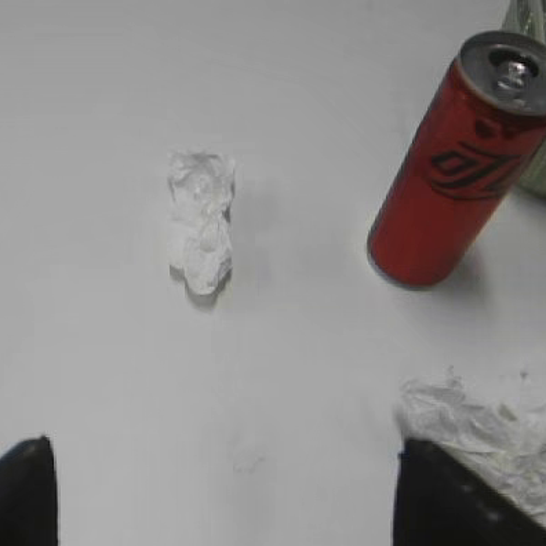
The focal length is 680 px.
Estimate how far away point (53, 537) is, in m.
0.117
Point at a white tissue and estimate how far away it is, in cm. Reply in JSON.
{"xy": [200, 175], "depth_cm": 41.8}
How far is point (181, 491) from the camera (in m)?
0.333
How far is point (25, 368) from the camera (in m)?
0.361
